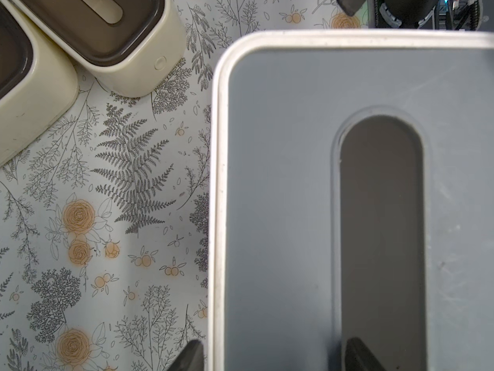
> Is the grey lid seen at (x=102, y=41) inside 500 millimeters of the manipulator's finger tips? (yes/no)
Yes
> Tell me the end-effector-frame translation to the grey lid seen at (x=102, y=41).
Left: 172 millimeters, up: 101 millimeters, forward: 249 millimeters
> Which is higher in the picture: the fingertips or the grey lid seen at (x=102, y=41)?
The grey lid seen at (x=102, y=41)
